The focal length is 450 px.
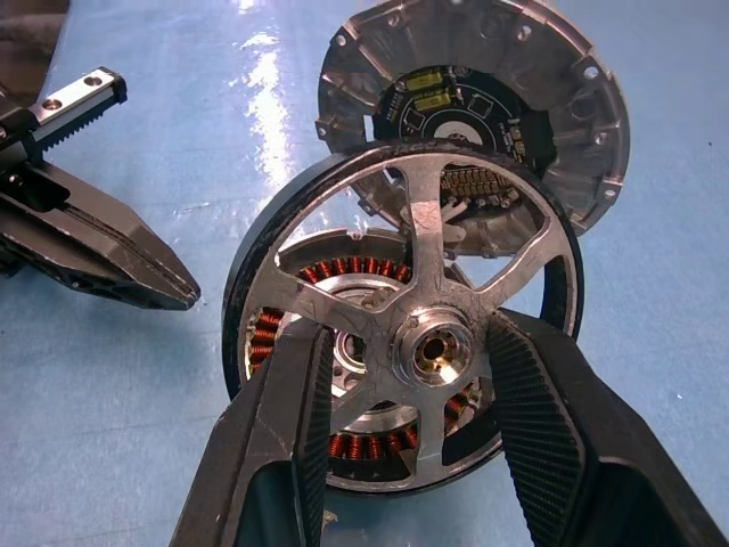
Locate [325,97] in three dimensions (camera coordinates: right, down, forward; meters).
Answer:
(-0.011, -0.056, 0.142)

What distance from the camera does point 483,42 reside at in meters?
0.11

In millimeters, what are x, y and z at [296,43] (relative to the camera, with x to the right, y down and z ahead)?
(-43, -161, 313)

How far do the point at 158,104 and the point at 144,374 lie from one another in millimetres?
170

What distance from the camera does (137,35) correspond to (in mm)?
305

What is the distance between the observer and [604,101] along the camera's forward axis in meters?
0.10

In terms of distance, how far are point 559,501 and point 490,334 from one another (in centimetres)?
3.6

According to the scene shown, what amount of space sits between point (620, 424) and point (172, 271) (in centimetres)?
14.2

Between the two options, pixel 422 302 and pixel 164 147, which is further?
pixel 164 147

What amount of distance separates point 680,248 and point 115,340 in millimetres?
279

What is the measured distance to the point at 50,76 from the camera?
0.915 ft

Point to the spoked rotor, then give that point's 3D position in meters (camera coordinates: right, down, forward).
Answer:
(424, 222), at (0.013, -0.010, 0.092)

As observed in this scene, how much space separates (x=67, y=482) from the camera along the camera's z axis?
0.503 feet

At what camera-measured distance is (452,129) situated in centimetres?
13.6

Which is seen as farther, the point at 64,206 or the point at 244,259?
the point at 64,206

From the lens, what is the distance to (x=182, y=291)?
0.16 m

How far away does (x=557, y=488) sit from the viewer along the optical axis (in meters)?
0.07

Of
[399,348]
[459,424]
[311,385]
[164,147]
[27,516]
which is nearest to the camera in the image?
[311,385]
